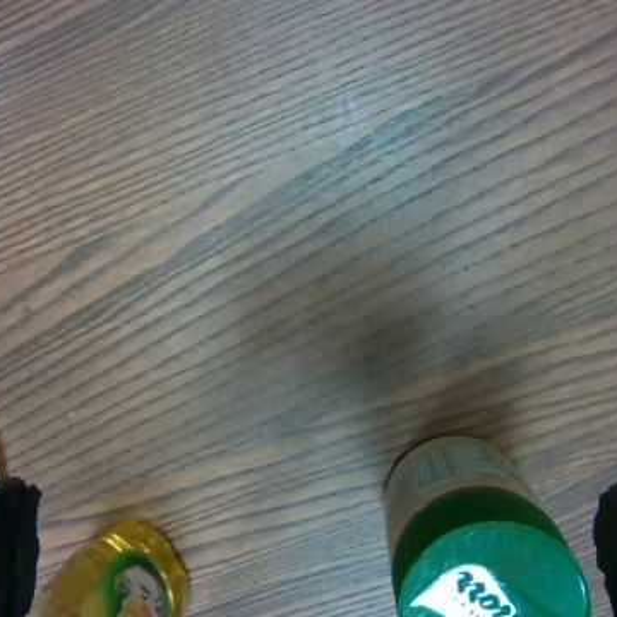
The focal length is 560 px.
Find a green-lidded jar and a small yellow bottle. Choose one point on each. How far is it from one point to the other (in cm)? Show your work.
Green-lidded jar: at (485, 564), depth ≈ 18.0 cm
Small yellow bottle: at (120, 580), depth ≈ 23.6 cm
Gap in the image plane ≈ 14.4 cm
Depth gap = 23.6 − 18.0 = 5.6 cm
Straight-line distance = √(gap in the image plane² + depth gap²) = √(14.4² + 5.6²) = 15.5 cm
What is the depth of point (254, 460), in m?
0.271
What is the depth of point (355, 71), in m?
0.247
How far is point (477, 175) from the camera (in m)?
0.251
